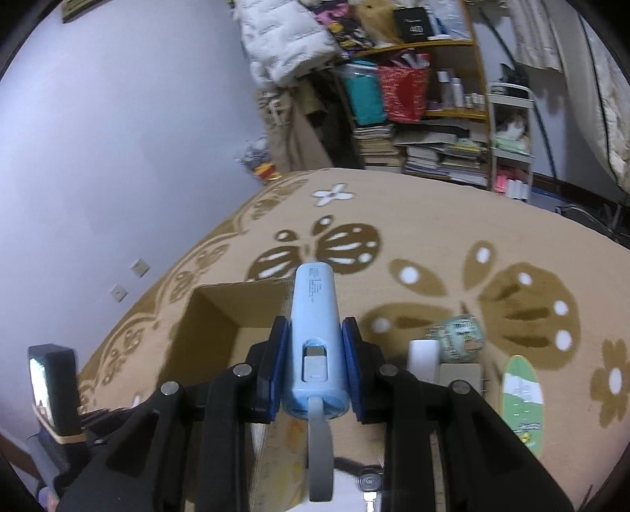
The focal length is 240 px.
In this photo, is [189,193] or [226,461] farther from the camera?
[189,193]

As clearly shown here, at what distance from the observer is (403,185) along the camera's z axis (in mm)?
483

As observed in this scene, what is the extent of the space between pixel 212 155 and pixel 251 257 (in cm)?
106.2

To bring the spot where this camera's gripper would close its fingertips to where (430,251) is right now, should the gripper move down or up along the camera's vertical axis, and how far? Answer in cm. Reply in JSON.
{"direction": "up", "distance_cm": 5.2}

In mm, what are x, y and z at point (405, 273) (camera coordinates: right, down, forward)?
(131, 16, 328)

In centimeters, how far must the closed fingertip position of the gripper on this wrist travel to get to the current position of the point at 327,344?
2.9

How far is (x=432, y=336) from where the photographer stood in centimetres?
25.4

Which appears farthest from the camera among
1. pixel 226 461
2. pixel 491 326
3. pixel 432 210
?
pixel 432 210

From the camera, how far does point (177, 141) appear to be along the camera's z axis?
105.6 centimetres

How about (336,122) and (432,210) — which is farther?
(336,122)

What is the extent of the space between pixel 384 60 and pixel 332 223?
85.6 centimetres

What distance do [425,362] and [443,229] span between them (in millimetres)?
241

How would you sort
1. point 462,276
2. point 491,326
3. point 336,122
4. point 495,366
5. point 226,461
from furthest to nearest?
point 336,122, point 462,276, point 491,326, point 495,366, point 226,461

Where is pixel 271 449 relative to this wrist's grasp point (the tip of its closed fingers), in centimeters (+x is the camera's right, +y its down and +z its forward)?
(-3.3, 10.6, 1.3)

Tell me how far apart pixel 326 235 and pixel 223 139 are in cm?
116.8

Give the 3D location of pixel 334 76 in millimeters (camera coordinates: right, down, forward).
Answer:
(100, -879, 906)

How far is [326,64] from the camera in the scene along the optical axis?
0.824 meters

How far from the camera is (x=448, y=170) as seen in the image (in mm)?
979

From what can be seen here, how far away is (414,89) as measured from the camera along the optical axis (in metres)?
0.714

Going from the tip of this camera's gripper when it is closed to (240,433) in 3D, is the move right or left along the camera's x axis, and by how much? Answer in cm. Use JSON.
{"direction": "left", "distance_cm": 2.1}

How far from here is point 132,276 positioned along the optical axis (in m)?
1.091

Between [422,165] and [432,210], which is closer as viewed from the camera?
[432,210]

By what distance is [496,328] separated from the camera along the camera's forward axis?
224 millimetres

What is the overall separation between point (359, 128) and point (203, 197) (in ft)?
3.060

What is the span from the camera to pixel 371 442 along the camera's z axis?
0.657 feet

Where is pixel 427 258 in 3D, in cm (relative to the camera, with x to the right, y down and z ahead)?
(16.7, -0.4, 33.1)

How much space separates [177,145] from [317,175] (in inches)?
36.88
